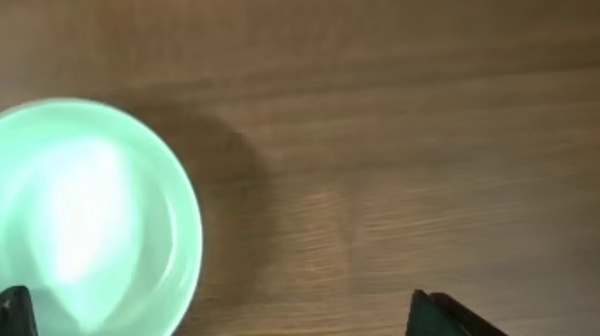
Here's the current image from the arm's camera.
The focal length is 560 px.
Operator: Estimate depth: the point at column 464, row 0. In millimetres, please.
Robot: 295
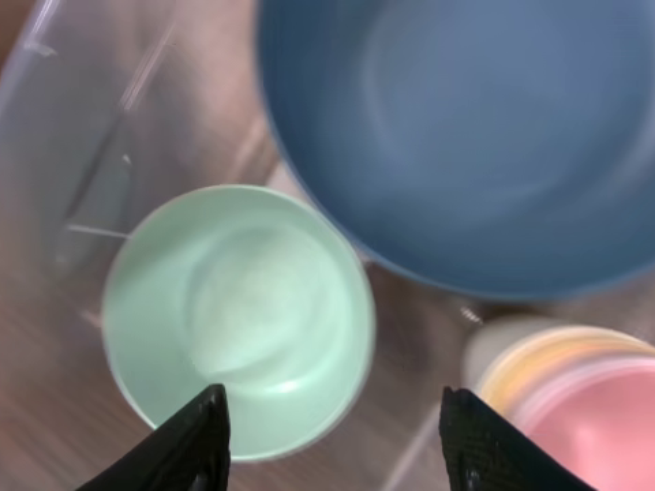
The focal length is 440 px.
Operator: Estimate depth: the point at column 243, row 262. In millimetres, please.
Robot: 246
